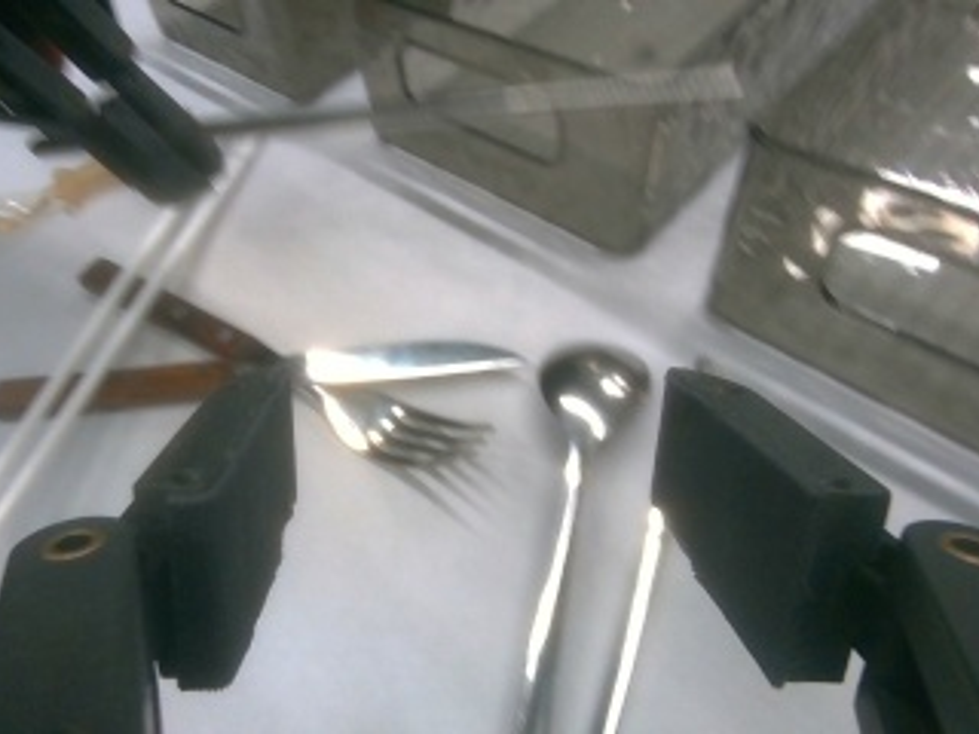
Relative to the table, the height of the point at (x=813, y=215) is 59 millimetres.
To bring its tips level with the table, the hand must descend 104 millimetres.
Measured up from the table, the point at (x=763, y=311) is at 16 millimetres.
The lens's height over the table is 199 millimetres.
